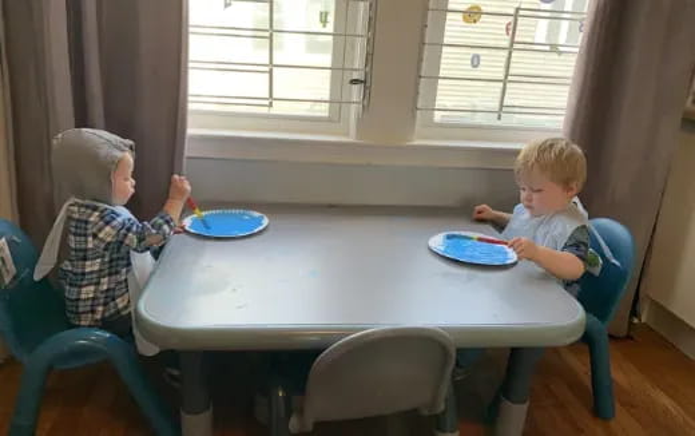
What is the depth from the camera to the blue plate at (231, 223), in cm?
156.0
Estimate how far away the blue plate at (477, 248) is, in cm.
148.7
